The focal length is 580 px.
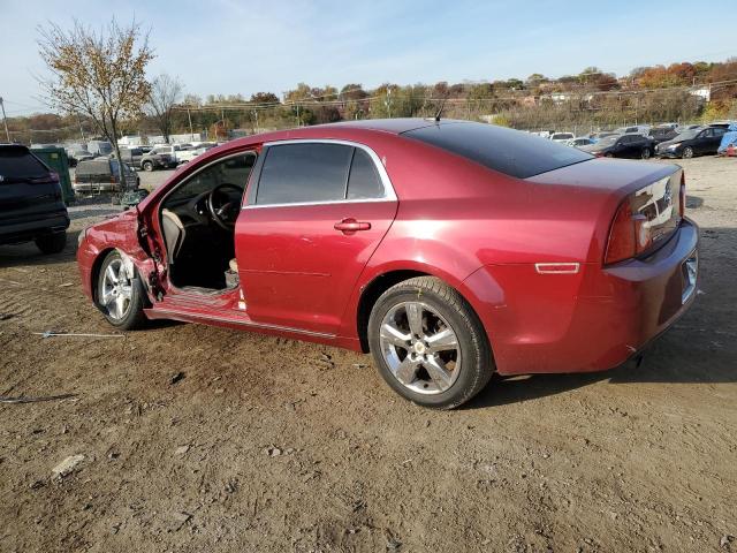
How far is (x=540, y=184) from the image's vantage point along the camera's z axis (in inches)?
115

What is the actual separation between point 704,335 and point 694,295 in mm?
774

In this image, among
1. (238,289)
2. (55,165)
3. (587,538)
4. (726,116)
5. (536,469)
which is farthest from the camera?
(726,116)

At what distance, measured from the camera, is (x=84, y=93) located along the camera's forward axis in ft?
63.7

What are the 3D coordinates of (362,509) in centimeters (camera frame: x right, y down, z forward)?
(-3, 99, 246)

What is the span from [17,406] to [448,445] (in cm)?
275

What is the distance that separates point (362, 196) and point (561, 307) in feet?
4.21

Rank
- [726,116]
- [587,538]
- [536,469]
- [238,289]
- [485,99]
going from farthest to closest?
[485,99] > [726,116] > [238,289] > [536,469] > [587,538]

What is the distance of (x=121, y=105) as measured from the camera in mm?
19500

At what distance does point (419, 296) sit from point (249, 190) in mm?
1515

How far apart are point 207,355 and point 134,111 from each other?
720 inches

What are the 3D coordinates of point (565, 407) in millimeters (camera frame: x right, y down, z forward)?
(1078, 714, 3152)

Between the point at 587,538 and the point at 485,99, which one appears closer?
the point at 587,538

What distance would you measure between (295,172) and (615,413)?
235 cm

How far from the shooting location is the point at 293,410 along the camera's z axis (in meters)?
3.38

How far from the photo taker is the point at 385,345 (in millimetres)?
3297

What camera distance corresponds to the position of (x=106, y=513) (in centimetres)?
256

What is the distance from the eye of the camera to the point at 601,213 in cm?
261

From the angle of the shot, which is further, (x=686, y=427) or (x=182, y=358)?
(x=182, y=358)

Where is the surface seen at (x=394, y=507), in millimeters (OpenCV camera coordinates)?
(110, 981, 2453)

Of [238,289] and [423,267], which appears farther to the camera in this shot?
[238,289]

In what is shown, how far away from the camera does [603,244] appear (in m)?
2.60

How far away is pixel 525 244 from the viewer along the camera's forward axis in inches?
107
